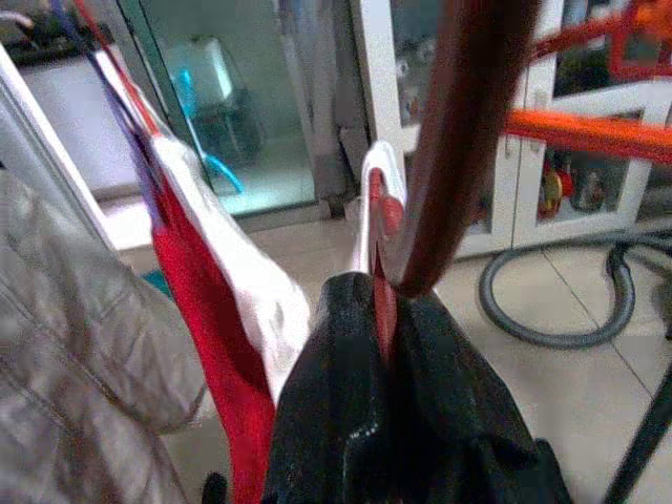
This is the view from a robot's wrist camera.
Is it the case that the spot at column 617, row 195 is closer to the camera than the spot at column 334, row 284? Return a boolean.
Answer:
false
Is it the case that the spot at column 324, row 68 is closer to the camera than the spot at column 126, row 289? Return a boolean.
Answer:
false
Is it the case that the spot at column 508, row 215 is closer to the camera than the spot at column 629, row 317? Return a boolean.
Answer:
false
